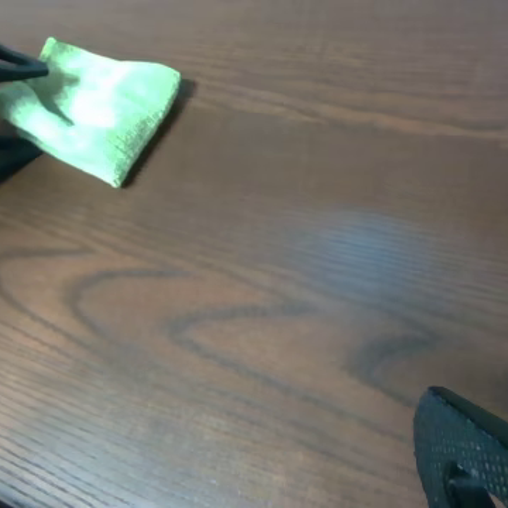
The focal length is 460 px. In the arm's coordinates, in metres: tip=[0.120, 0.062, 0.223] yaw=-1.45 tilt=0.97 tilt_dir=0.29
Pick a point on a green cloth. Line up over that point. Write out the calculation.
Green cloth: at (88, 112)
Where the gripper would land: (274, 483)
Gap right in the image ≈ -0.144 m
Gap up in the image ≈ 0.309 m
Image right, in the arm's axes = (cos(yaw), sin(yaw)) = (cos(-1.45), sin(-1.45)) = (0.121, -0.993)
Image up, in the arm's axes = (-sin(yaw), cos(yaw)) = (0.993, 0.121)
Move = gap right × image right + gap up × image up = -0.144 × (0.121, -0.993) + 0.309 × (0.993, 0.121) = (0.289, 0.180) m
New position = tip + move = (0.120, 0.062) + (0.289, 0.180) = (0.409, 0.242) m
Distance to move = √(0.289² + 0.180²) = 0.340 m
Lined up before moving (within 0.02 m)? 0.340 ≥ 0.02, so no
